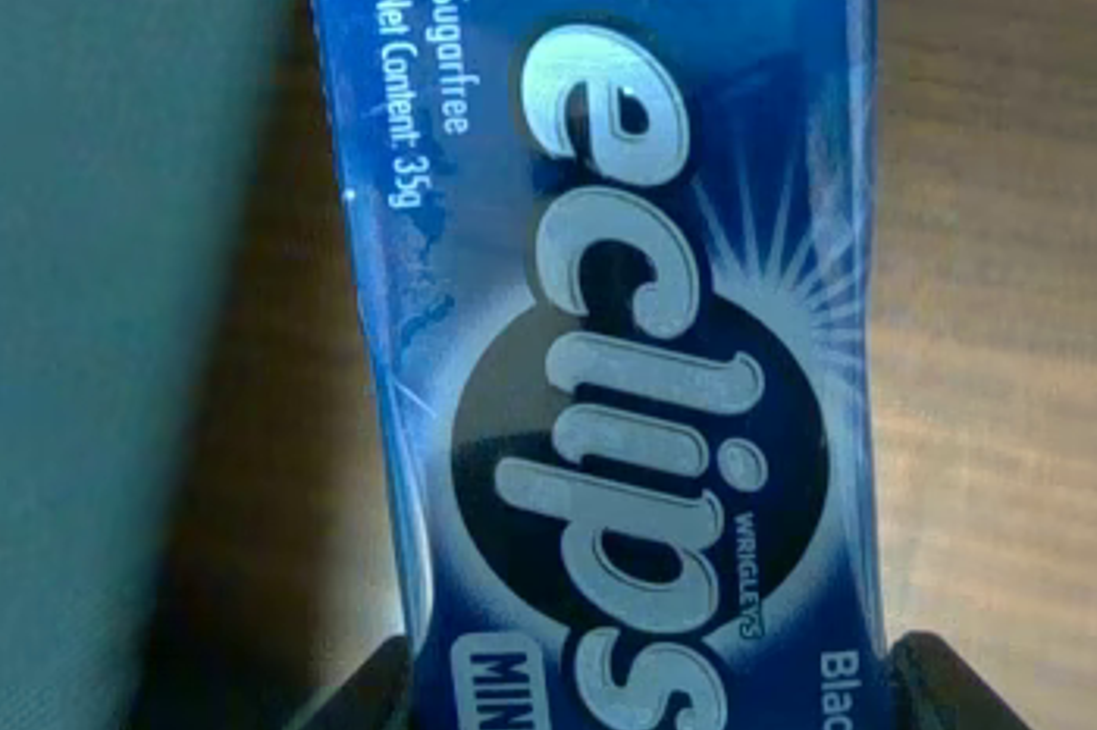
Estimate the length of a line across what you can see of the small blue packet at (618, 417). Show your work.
Physical span: about 3.5 cm
Edges: (385, 424), (868, 411)
Span in the image = sqrt((868 - 385)^2 + (424 - 411)^2) = 483 px
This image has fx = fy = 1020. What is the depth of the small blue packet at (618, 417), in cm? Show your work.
Depth = focal length * physical span / span in the image = 1020 * 3.5 / 483 = 7.4 cm
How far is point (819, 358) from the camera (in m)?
0.071
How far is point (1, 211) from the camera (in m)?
0.125
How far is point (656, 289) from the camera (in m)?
0.071
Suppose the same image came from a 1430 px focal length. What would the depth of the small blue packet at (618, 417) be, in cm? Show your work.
Depth = focal length * physical span / span in the image = 1430 * 3.5 / 483 = 10.4 cm
